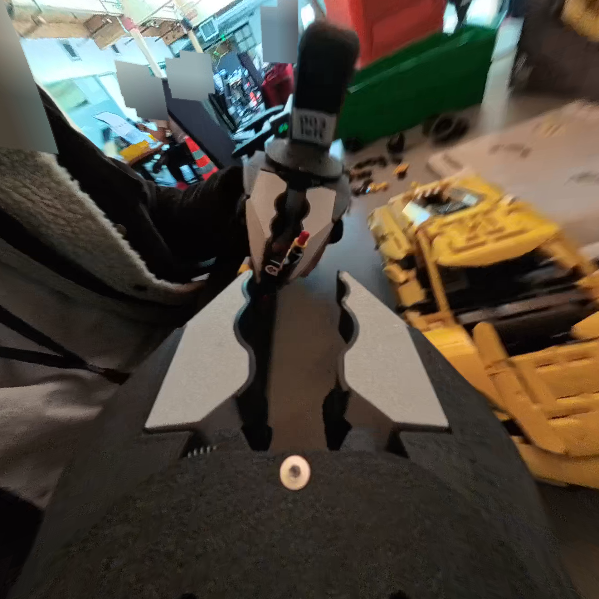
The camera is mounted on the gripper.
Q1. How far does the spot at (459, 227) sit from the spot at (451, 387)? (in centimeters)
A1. 15.6 cm

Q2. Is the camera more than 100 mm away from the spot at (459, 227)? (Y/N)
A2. Y

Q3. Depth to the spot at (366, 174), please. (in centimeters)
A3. 44.4 cm

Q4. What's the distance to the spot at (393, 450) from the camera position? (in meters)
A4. 0.064 m

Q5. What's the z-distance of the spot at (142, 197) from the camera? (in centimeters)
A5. 33.2 cm

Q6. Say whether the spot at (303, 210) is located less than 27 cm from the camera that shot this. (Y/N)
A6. Y

